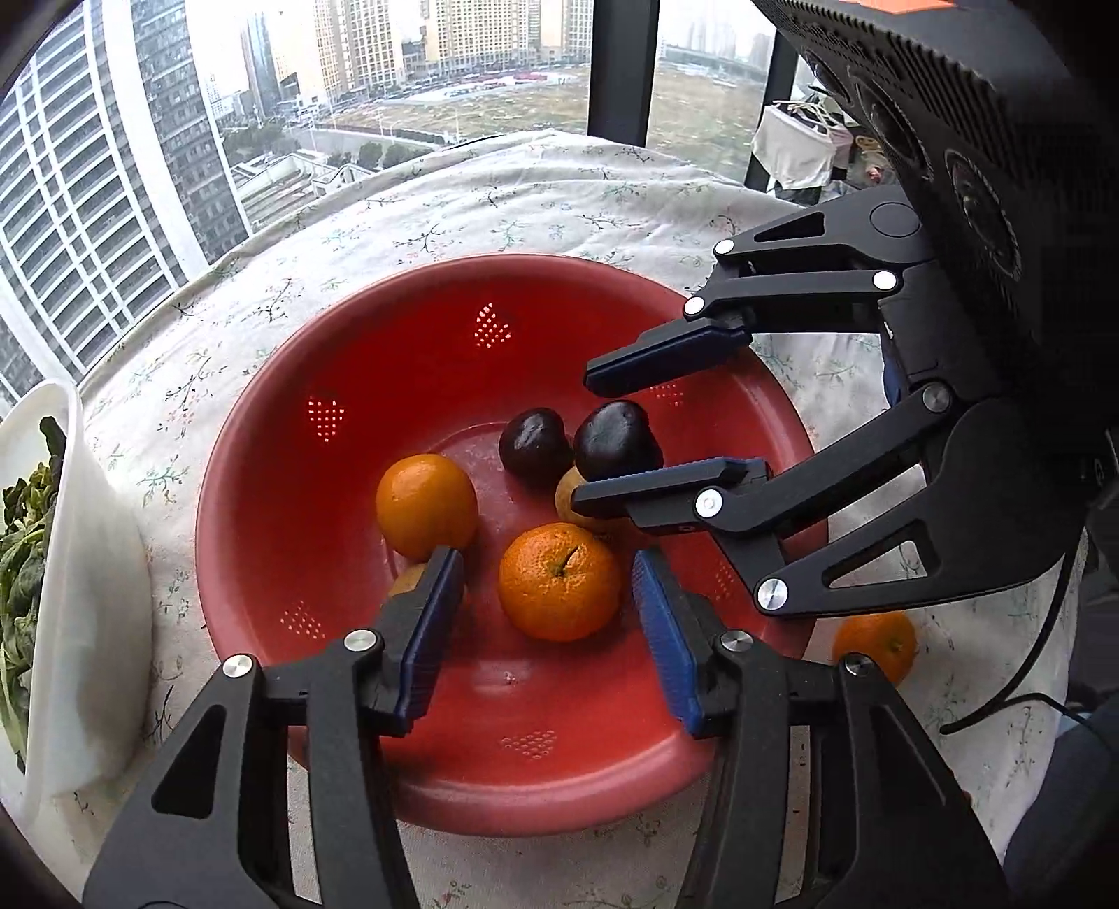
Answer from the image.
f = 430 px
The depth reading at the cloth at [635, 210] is 31.6 cm.
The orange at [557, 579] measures 3.8 cm across.
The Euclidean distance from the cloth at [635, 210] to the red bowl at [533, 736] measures 36.2 cm.
